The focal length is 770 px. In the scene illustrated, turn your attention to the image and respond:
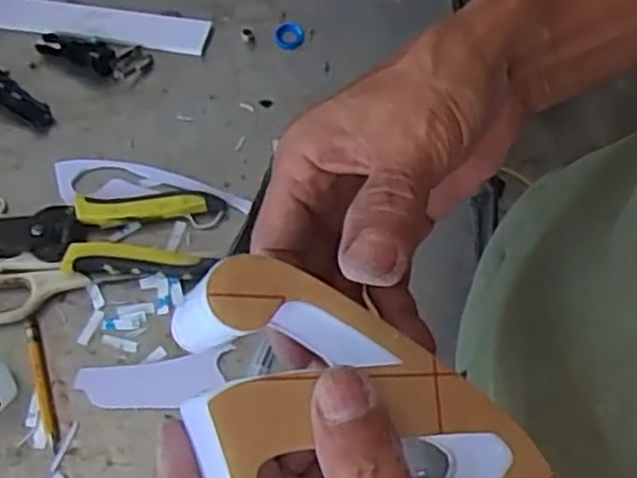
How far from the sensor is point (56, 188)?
0.548 m

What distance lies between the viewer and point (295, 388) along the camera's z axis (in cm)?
23.5

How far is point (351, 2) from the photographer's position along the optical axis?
623mm

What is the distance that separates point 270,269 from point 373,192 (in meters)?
0.042

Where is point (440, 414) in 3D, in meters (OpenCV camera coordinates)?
(0.040, 0.057, 0.251)

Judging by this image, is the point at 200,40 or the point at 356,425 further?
the point at 200,40

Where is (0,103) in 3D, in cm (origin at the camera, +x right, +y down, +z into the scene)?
(-23.7, -10.1, 57.3)

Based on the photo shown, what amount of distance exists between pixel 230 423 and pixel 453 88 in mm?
139

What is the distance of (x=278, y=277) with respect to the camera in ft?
0.794

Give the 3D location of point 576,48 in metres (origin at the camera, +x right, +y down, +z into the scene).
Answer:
(0.105, -0.077, 0.315)

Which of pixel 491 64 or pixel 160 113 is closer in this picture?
pixel 491 64

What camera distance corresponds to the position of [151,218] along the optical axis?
532mm

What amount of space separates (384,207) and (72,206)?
0.338 meters

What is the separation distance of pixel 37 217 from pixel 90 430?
0.150m

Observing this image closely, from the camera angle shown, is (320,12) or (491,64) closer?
(491,64)

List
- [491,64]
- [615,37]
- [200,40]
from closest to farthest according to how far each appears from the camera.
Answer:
[491,64], [615,37], [200,40]

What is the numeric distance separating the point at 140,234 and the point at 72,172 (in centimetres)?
7.2

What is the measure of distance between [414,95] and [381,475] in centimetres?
13.3

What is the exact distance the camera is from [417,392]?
0.249 m

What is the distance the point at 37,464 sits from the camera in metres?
0.464

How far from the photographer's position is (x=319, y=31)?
61.0cm

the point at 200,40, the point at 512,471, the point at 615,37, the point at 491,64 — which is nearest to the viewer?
the point at 512,471

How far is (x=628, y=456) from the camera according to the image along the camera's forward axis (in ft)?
0.838
